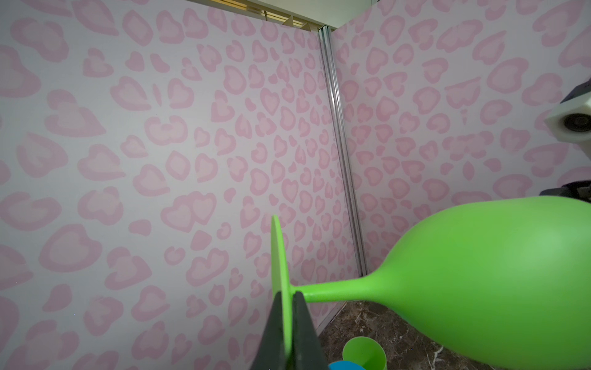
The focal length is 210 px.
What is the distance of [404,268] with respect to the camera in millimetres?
109

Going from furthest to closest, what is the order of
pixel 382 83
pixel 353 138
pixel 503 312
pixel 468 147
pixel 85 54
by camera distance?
pixel 353 138
pixel 382 83
pixel 468 147
pixel 85 54
pixel 503 312

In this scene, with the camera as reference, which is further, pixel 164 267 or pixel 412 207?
pixel 412 207

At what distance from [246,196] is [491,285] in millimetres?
515

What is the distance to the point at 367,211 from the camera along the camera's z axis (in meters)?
0.854

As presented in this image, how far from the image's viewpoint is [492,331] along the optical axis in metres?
0.088

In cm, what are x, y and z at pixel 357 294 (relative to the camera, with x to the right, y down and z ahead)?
(3.7, 5.4, 11.0)

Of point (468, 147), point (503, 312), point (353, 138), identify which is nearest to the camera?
point (503, 312)

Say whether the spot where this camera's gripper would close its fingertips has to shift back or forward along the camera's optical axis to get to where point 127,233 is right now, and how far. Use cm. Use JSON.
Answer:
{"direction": "forward", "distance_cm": 29.7}

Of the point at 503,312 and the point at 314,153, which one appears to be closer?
the point at 503,312

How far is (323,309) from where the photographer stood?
74.7 cm

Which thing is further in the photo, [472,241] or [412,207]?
[412,207]

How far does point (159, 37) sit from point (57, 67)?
0.607ft

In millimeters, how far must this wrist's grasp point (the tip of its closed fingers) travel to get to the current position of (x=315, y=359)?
36

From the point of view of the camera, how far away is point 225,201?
20.64 inches

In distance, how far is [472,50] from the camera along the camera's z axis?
53.8cm

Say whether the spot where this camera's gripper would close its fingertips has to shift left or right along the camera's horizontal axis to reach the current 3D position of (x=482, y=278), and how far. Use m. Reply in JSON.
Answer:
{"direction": "right", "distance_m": 0.087}

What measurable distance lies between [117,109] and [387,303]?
50.5 cm

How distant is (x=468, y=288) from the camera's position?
93mm

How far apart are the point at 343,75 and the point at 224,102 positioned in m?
0.486

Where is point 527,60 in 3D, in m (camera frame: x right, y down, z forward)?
(0.559, -0.270, 0.482)

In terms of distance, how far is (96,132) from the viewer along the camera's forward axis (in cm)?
36.9

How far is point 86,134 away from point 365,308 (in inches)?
34.48

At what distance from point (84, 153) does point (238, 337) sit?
50.2cm

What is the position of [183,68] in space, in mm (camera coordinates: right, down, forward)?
(-237, -247, 470)

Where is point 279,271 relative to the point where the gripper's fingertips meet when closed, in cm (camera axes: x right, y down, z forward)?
(-0.3, -1.3, 0.3)

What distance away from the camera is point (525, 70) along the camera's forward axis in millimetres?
486
